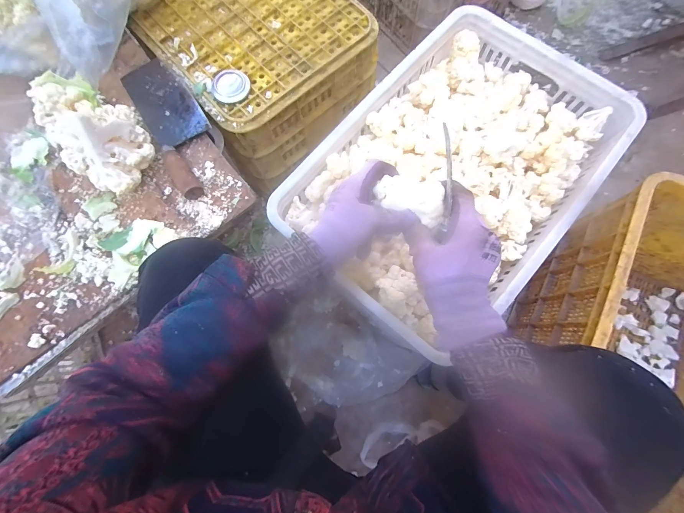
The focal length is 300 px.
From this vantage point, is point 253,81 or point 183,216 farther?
point 253,81

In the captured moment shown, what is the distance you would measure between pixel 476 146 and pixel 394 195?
29.1cm

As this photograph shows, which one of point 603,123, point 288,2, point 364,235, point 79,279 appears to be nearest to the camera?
point 364,235

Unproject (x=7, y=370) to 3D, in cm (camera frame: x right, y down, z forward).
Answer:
(-46.8, 16.0, 41.9)

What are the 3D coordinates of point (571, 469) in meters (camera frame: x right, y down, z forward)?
(0.167, 0.155, 0.218)

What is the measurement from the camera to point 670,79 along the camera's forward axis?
2.898 feet

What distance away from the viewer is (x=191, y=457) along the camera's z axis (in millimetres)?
279

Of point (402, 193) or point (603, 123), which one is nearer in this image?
point (402, 193)

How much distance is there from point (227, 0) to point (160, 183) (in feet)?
1.342

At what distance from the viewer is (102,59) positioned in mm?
466

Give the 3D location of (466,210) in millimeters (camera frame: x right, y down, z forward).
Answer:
(107, -39, 256)

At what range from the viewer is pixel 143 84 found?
0.522 meters

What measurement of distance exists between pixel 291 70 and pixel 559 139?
1.560ft

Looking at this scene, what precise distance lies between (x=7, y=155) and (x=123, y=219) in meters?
0.227

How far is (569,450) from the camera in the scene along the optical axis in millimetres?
223

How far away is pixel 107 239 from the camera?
45.2 cm

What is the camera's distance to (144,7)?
578 mm

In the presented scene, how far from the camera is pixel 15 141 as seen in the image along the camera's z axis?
19.60 inches

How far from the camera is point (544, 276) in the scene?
25.47 inches

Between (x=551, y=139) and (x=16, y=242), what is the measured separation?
87.1 cm

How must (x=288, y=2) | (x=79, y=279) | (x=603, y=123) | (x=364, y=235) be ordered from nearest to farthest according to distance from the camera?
(x=364, y=235) < (x=79, y=279) < (x=603, y=123) < (x=288, y=2)
